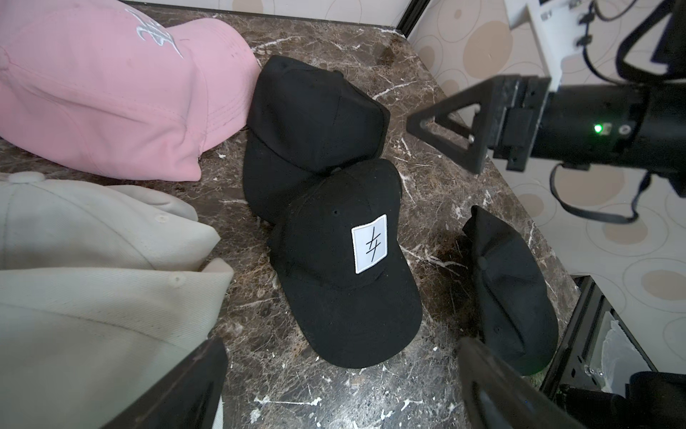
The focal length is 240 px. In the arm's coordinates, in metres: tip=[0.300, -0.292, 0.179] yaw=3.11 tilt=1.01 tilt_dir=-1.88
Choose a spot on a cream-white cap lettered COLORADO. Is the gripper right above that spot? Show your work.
Cream-white cap lettered COLORADO: pixel (68, 222)
Going straight down, the gripper lands at: (269, 349)
Error right in the picture ≈ -0.141 m
Error up in the picture ≈ 0.063 m
Picture right, in the arm's axes = (cos(yaw), sin(yaw)) = (cos(3.11), sin(3.11)) = (-1.000, 0.032)
Picture up, in the arm's axes = (-sin(yaw), cos(yaw)) = (-0.032, -1.000)
Move = error right · picture right + error up · picture up = -0.141 · (-1.000, 0.032) + 0.063 · (-0.032, -1.000) = (0.139, -0.068) m
New position = tip + move = (0.300, -0.292) + (0.139, -0.068) = (0.439, -0.360) m
Distance to move = √(0.139² + (-0.068)²) = 0.155 m
Lined up (within 0.02 m)? 0.155 ≥ 0.02, so no
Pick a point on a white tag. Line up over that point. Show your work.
White tag: pixel (370, 236)
Going straight down, the gripper lands at: (269, 349)
Error right in the picture ≈ 0.080 m
Error up in the picture ≈ 0.098 m
Picture right, in the arm's axes = (cos(yaw), sin(yaw)) = (cos(3.11), sin(3.11)) = (-1.000, 0.032)
Picture up, in the arm's axes = (-sin(yaw), cos(yaw)) = (-0.032, -1.000)
Move = error right · picture right + error up · picture up = 0.080 · (-1.000, 0.032) + 0.098 · (-0.032, -1.000) = (-0.083, -0.095) m
New position = tip + move = (0.300, -0.292) + (-0.083, -0.095) = (0.217, -0.387) m
Distance to move = √((-0.083)² + (-0.095)²) = 0.126 m
Lined up before the move (within 0.02 m)? 0.126 ≥ 0.02, so no
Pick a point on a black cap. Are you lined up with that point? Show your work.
Black cap: pixel (339, 262)
Going straight down, the gripper lands at: (269, 349)
Error right in the picture ≈ 0.052 m
Error up in the picture ≈ 0.072 m
Picture right, in the arm's axes = (cos(yaw), sin(yaw)) = (cos(3.11), sin(3.11)) = (-1.000, 0.032)
Picture up, in the arm's axes = (-sin(yaw), cos(yaw)) = (-0.032, -1.000)
Move = error right · picture right + error up · picture up = 0.052 · (-1.000, 0.032) + 0.072 · (-0.032, -1.000) = (-0.054, -0.070) m
New position = tip + move = (0.300, -0.292) + (-0.054, -0.070) = (0.246, -0.362) m
Distance to move = √((-0.054)² + (-0.070)²) = 0.088 m
Lined up (within 0.02 m)? 0.088 ≥ 0.02, so no
